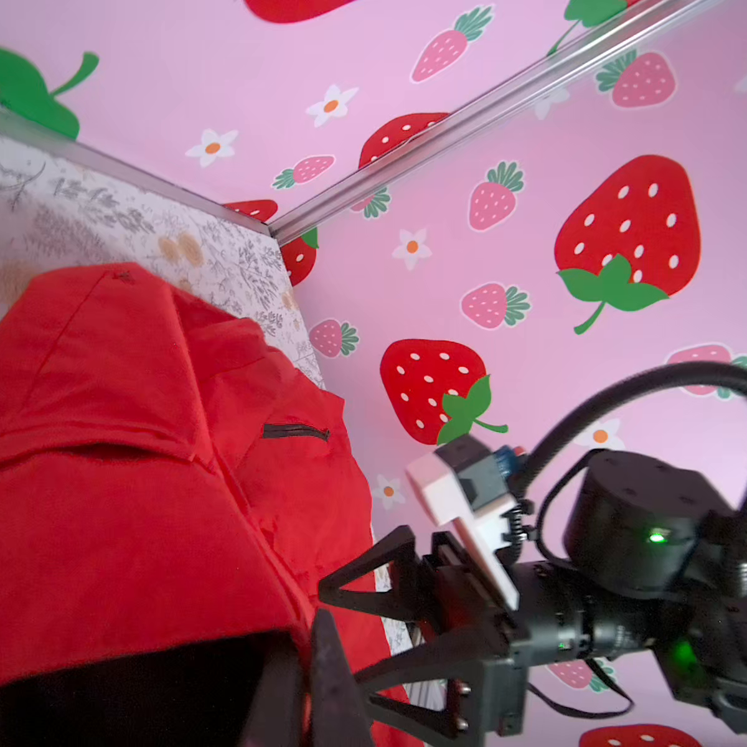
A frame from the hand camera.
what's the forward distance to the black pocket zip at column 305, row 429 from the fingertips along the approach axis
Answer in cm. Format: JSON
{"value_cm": 32.1}
